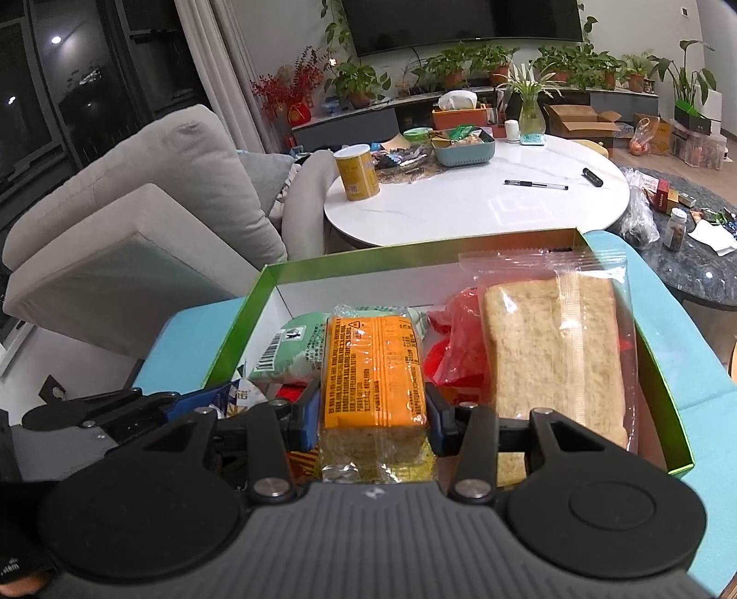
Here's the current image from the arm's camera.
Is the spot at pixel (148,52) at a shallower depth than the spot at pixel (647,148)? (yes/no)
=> yes
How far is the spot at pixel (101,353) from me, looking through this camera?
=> 0.90 meters
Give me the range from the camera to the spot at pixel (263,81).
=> 1.80 meters
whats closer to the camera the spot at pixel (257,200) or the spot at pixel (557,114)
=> the spot at pixel (257,200)
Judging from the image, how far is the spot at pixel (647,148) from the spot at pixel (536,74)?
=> 0.89 meters
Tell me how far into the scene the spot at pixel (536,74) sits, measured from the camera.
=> 1.68 meters
